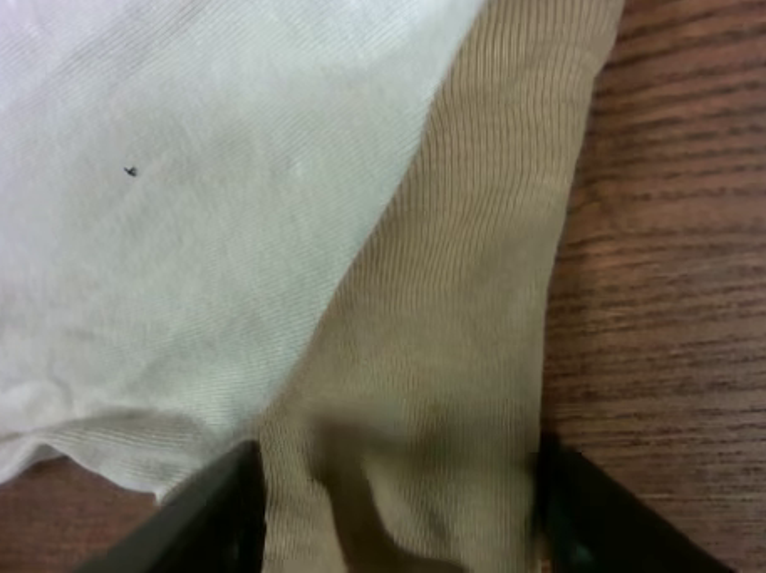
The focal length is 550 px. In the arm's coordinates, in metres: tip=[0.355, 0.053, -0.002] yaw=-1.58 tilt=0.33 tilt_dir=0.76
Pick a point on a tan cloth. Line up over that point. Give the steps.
Tan cloth: at (399, 433)
Where the gripper would land: (419, 457)
Error right in the image ≈ -0.004 m
Error up in the image ≈ 0.004 m
Image right, in the arm's axes = (cos(yaw), sin(yaw)) = (cos(-1.58), sin(-1.58)) = (-0.009, -1.000)
Image up, in the arm's axes = (-sin(yaw), cos(yaw)) = (1.000, -0.009)
Move = error right × image right + error up × image up = -0.004 × (-0.009, -1.000) + 0.004 × (1.000, -0.009) = (0.004, 0.004) m
New position = tip + move = (0.355, 0.053) + (0.004, 0.004) = (0.359, 0.057) m
Distance to move = √(0.004² + 0.004²) = 0.006 m
Already lined up (within 0.02 m)? 0.006 < 0.02, so yes
